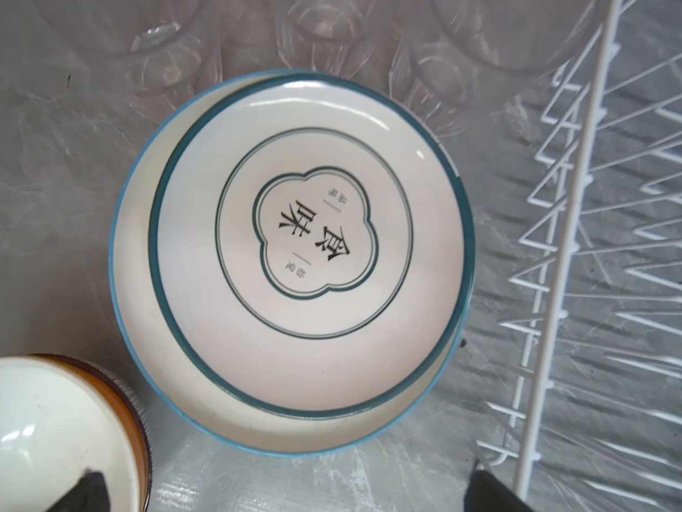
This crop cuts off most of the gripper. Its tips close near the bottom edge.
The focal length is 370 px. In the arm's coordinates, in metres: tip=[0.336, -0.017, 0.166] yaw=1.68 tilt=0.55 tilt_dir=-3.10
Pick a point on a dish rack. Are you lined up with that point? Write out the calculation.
Dish rack: at (668, 369)
Where the gripper would land: (276, 402)
Offset right in the image ~ 0.277 m
Offset up in the image ~ 0.006 m
Image right, in the arm's axes = (cos(yaw), sin(yaw)) = (cos(1.68), sin(1.68)) = (-0.109, 0.994)
Image up, in the arm's axes = (-sin(yaw), cos(yaw)) = (-0.994, -0.109)
Move = offset right * image right + offset up * image up = 0.277 * (-0.109, 0.994) + 0.006 * (-0.994, -0.109) = (-0.036, 0.275) m
Target = tip + move = (0.336, -0.017) + (-0.036, 0.275) = (0.300, 0.258) m
Length of the move = sqrt((-0.036)**2 + 0.275**2) = 0.277 m
Lined up (within 0.02 m)? 0.277 >= 0.02, so no
